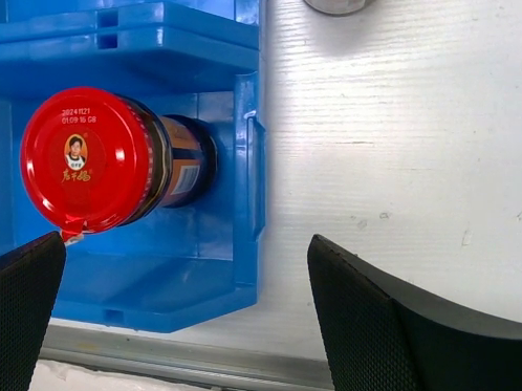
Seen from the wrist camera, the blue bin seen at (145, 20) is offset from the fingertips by 2 centimetres to the left.
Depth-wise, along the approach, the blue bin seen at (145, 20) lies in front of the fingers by 11 centimetres.
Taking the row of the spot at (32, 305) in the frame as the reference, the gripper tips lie above it.
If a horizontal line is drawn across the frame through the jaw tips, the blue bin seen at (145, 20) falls above it.
